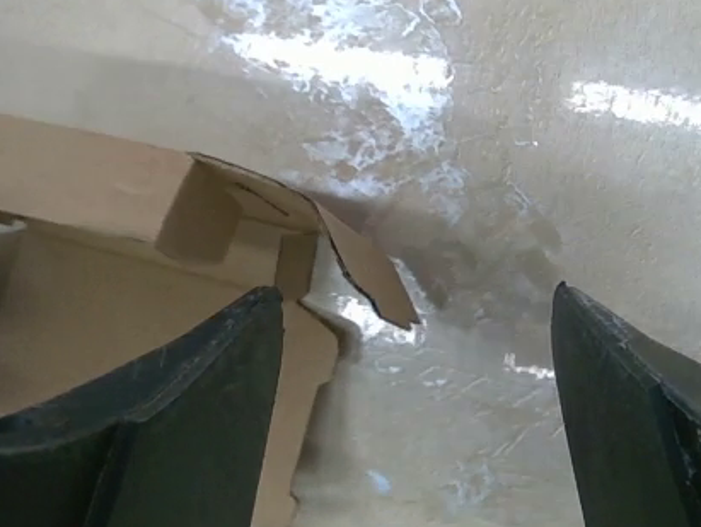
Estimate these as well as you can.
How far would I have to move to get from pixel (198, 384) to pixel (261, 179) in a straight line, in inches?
approx 3.3 in

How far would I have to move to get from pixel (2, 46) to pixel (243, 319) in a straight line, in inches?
approx 8.7 in

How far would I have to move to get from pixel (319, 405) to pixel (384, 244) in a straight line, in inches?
approx 2.5 in

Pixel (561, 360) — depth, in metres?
0.134 m from the camera.

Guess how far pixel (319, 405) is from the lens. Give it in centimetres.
Close to 24.4 cm.

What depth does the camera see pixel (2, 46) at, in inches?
Roughly 10.9 in.

